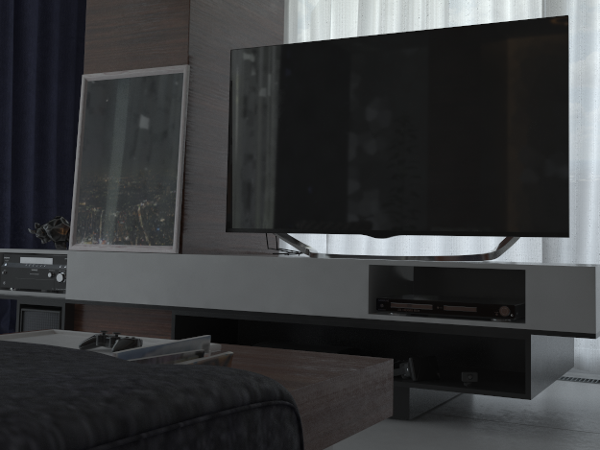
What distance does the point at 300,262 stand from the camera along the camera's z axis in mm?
2837

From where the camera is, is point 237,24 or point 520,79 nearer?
point 520,79

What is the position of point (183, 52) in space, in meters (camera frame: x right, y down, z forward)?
(-0.44, -0.65, 3.13)

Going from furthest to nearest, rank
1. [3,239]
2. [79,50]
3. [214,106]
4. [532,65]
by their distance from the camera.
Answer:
[79,50]
[3,239]
[214,106]
[532,65]

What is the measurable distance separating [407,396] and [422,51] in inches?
45.2

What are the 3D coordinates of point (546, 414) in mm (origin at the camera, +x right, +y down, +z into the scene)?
(827, 633, 2936)

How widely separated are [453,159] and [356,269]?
1.62 feet

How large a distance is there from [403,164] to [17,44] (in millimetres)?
2685

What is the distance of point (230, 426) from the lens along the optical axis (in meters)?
0.21

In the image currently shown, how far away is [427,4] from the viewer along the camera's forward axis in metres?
4.30

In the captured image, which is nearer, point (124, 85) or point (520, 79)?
point (520, 79)

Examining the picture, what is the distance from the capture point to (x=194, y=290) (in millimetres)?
3011

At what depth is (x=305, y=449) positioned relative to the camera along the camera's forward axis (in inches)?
47.4

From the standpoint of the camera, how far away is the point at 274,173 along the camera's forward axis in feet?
10.2

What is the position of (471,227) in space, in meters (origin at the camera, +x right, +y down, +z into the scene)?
(0.56, 0.01, 2.81)

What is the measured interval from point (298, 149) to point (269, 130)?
14 cm

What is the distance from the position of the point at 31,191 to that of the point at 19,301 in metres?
1.42

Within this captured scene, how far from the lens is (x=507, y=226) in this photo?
2758 millimetres

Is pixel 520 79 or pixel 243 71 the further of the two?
pixel 243 71

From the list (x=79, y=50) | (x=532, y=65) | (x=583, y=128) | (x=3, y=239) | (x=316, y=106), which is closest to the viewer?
(x=532, y=65)

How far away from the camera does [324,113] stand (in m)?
3.04

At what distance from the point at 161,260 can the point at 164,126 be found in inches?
19.8

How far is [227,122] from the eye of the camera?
11.1 feet
